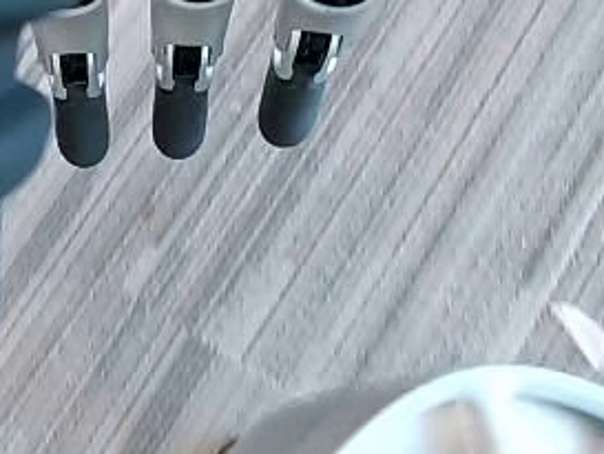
(1) Find the grey striped floor. Give the pixel, then the depth in millimeters.
Solution: <554, 89>, 623 mm
(2) i need the depth for pixel <224, 127>
Reply in plain English.
Solution: 626 mm from the camera.
